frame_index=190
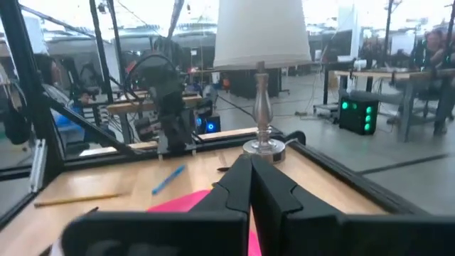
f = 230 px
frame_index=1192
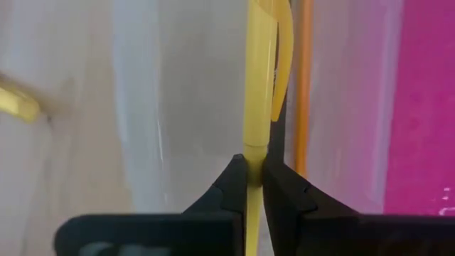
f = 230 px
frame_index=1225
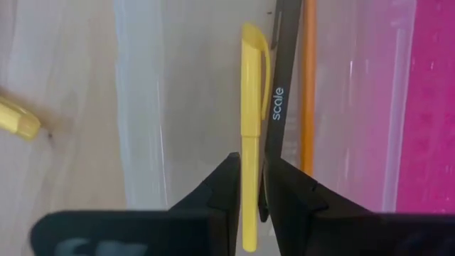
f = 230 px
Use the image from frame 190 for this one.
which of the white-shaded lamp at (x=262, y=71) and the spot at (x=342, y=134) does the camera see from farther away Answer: spot at (x=342, y=134)
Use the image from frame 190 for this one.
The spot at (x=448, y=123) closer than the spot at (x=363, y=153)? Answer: nope
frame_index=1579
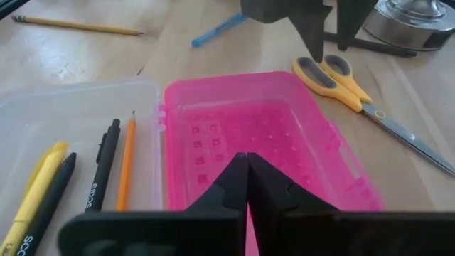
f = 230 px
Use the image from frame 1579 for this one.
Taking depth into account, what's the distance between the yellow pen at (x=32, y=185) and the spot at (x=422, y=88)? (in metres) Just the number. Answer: 0.41
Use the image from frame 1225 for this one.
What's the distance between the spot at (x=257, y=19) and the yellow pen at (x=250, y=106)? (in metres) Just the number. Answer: 0.05
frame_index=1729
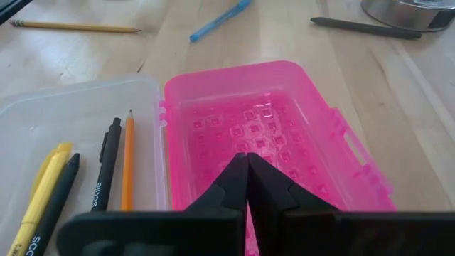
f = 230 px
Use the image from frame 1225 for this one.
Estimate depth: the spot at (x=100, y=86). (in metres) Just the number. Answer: 0.13
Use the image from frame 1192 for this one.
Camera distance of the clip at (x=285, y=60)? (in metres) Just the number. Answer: 0.13
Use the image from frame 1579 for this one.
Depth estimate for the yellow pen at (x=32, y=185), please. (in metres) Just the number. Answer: 0.17
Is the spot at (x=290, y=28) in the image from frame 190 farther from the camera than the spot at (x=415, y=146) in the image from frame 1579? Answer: yep
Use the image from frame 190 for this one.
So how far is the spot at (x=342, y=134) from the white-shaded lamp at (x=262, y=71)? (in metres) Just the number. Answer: 3.36
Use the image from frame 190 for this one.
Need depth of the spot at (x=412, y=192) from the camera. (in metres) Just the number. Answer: 1.99
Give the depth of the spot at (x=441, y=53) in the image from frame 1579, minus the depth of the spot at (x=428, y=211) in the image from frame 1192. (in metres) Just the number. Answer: 0.17
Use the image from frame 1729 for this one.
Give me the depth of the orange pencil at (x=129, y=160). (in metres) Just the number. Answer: 0.19
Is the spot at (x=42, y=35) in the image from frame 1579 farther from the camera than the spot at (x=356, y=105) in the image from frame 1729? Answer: yep
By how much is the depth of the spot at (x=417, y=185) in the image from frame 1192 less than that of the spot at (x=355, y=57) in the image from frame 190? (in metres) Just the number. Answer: 3.94
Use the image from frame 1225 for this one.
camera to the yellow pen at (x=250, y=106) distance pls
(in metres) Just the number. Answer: 0.13
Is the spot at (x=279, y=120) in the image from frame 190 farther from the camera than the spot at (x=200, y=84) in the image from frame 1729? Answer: yep
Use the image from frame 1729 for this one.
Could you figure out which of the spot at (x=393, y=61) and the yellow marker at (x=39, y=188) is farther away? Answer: spot at (x=393, y=61)
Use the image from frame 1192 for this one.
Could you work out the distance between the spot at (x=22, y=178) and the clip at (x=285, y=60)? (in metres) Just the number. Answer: 0.17
